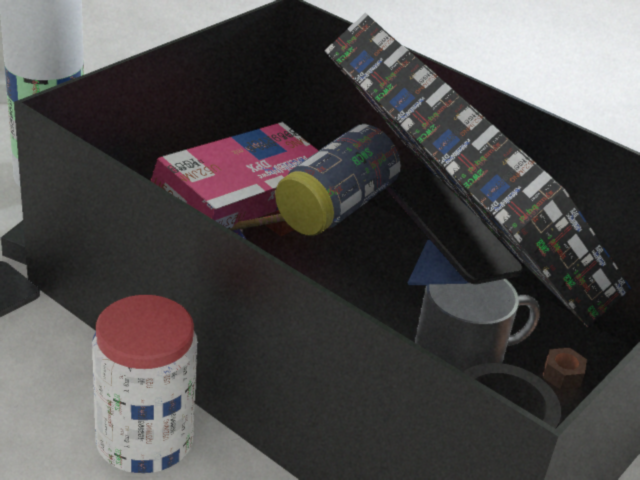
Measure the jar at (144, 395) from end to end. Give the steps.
Actual span ~ 15.8 cm
Opposite edges: (144, 295), (144, 472)
Span in the image = 472 - 295 = 177 px
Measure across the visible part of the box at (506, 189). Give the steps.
Actual span ~ 34.6 cm
Opposite edges: (346, 30), (617, 299)
Span in the image = sqrt((617 - 346)**2 + (299 - 30)**2) = 382 px
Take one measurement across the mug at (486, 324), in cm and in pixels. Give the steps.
Actual span ~ 12.8 cm
Opposite edges: (417, 330), (537, 321)
Span in the image = sqrt((537 - 417)**2 + (330 - 321)**2) = 120 px
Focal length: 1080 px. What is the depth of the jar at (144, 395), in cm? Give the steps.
Distance from the camera = focal length * actual span / span in the image = 1080 * 15.8 / 177 = 96.4 cm
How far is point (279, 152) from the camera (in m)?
1.210
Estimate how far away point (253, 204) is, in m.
1.138
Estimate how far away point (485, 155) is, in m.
0.863
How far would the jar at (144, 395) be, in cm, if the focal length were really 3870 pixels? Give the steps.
Distance from the camera = focal length * actual span / span in the image = 3870 * 15.8 / 177 = 345.5 cm
